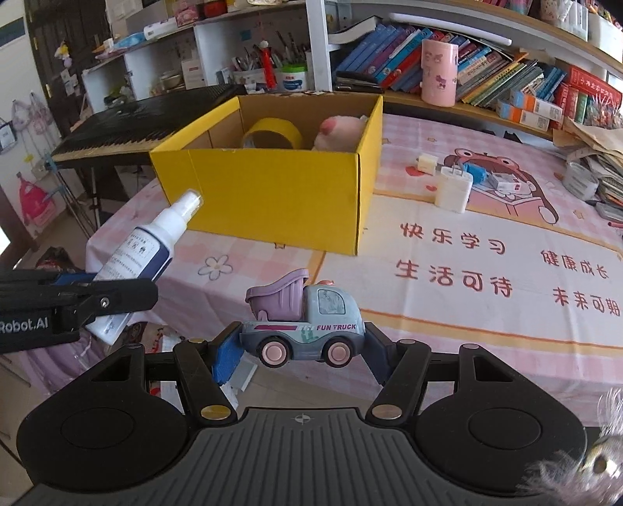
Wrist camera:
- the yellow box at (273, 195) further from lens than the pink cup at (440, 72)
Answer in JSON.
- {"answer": false}
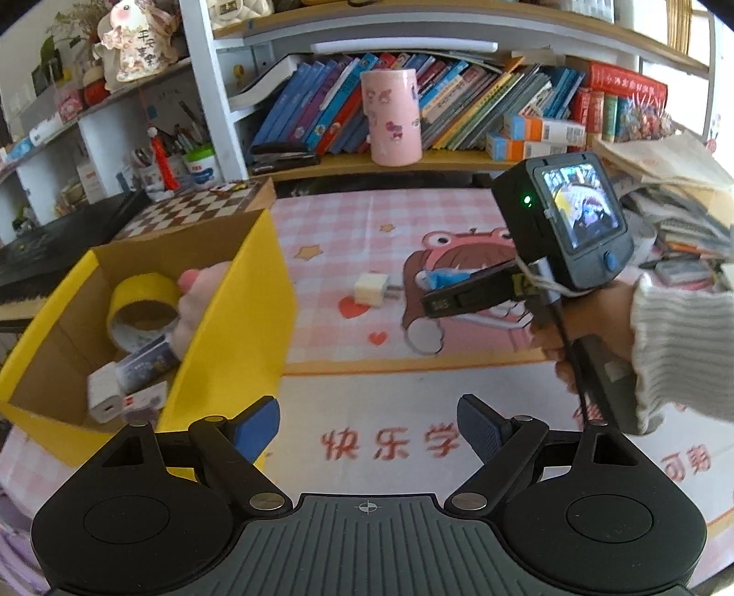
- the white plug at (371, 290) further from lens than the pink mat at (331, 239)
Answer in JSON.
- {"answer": false}
